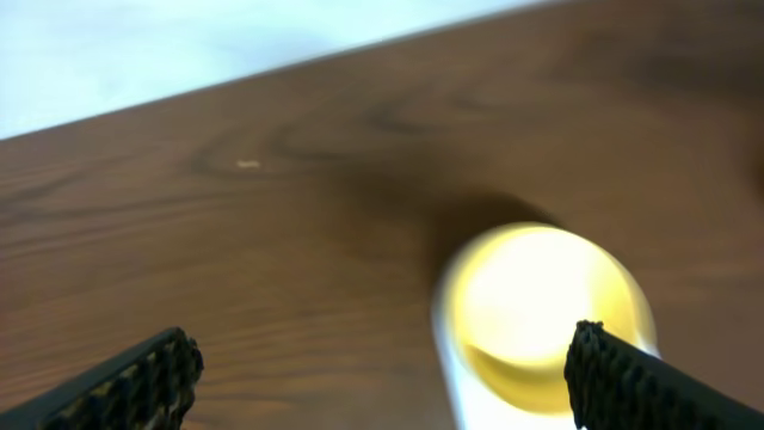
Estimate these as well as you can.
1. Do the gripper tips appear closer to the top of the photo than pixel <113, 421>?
Yes.
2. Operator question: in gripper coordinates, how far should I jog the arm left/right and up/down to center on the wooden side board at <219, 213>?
16.0 centimetres to the left and 9.0 centimetres down.
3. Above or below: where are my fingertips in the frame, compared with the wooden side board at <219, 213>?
Below.
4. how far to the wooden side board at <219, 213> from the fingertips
Roughly 32.3 centimetres.
